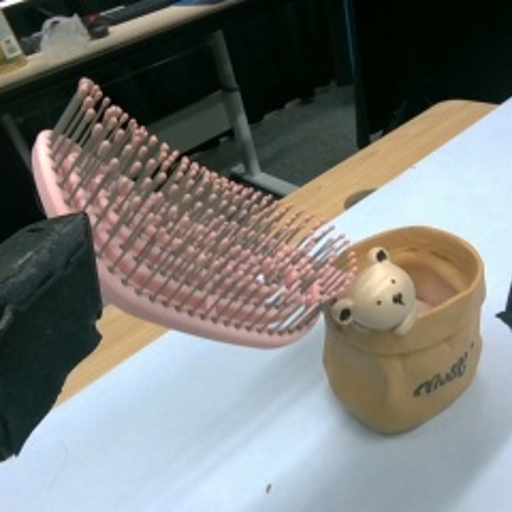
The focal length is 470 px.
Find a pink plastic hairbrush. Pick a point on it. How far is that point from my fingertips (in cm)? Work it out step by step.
Where the fingertips would meet: at (312, 264), depth ≈ 11.2 cm
Pink plastic hairbrush: at (182, 261), depth ≈ 14.0 cm
Ahead = object depth − fingertip depth = 14.0 − 11.2 = 2.8 cm
Right of the fingertips ≈ -3.6 cm
Down from the fingertips ≈ 0.0 cm
Straight-line distance = √(ahead² + right² + down²) = √(2.8² + (-3.6)² + 0.0²) = 4.6 cm
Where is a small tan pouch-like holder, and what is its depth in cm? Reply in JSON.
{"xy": [397, 376], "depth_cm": 21.3}
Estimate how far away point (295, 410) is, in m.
0.27
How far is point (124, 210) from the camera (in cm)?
13.2
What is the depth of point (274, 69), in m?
2.27
